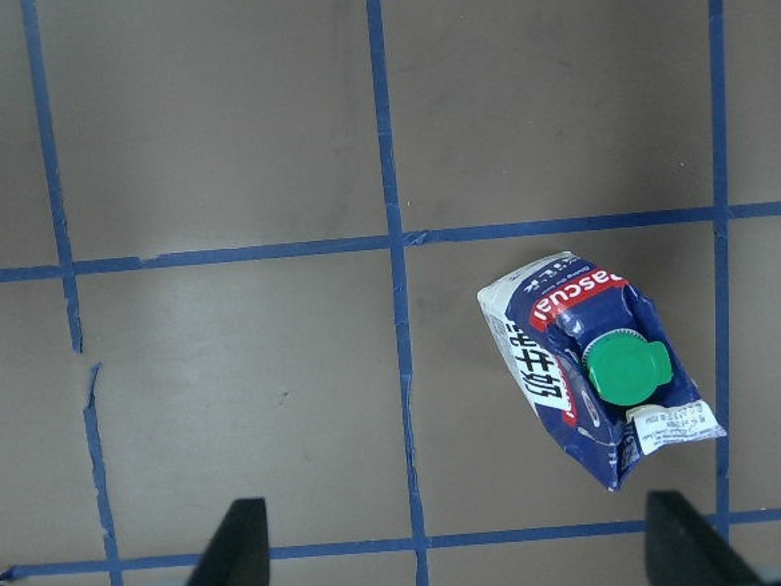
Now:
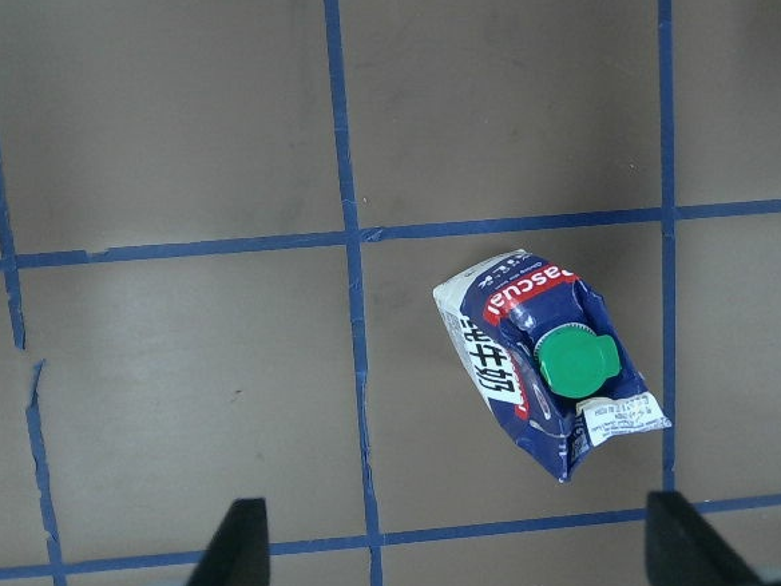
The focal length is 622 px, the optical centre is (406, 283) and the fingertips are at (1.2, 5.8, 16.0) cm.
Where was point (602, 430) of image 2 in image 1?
[653, 438]
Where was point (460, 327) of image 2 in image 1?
[506, 331]
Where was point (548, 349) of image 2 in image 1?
[597, 356]
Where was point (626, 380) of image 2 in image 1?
[678, 388]
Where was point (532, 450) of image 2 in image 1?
[581, 457]
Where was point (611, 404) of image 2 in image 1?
[663, 412]
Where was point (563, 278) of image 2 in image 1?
[612, 283]
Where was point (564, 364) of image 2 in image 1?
[614, 371]
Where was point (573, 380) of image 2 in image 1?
[623, 387]
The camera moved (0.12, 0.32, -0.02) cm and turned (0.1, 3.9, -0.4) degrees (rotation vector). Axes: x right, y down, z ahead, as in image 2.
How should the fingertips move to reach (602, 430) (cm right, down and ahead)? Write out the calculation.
Same point in image 1: (653, 438)
Lens distortion: small
With the camera's turn undone = (653, 438) rotated by (-0.1, -3.9, 0.4) degrees = (604, 437)
Disparity in y = 437 − 430 = 7 px, too small to triangulate
Depth by eye ≈ 27.6 cm
Right of the camera = (x − centre x) × depth ÷ focal length = (602 − 406) × 27.6 ÷ 622 = 8.7 cm
Down from the camera = (y − centre y) × depth ÷ focal length = (430 − 283) × 27.6 ÷ 622 = 6.5 cm
Offset = (right, down, depth) − fingertips = (8.7, 6.5, 27.6) − (1.2, 5.8, 16.0) = (7.5, 0.7, 11.6) cm
Between the fingers? no
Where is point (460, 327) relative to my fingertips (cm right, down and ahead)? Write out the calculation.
Same point in image 1: (506, 331)
Lens distortion: small
With the camera's turn undone = (506, 331) rotated by (-0.1, -3.9, 0.4) degrees = (463, 332)
Disparity in y = 332 − 327 = 5 px, too small to triangulate
Depth by eye ≈ 37.2 cm
Right of the camera = (x − centre x) × depth ÷ focal length = (460 − 406) × 37.2 ÷ 622 = 3.2 cm
Down from the camera = (y − centre y) × depth ÷ focal length = (327 − 283) × 37.2 ÷ 622 = 2.6 cm
Offset = (right, down, depth) − fingertips = (3.2, 2.6, 37.2) − (1.2, 5.8, 16.0) = (2.0, -3.2, 21.2) cm
Between the fingers? no
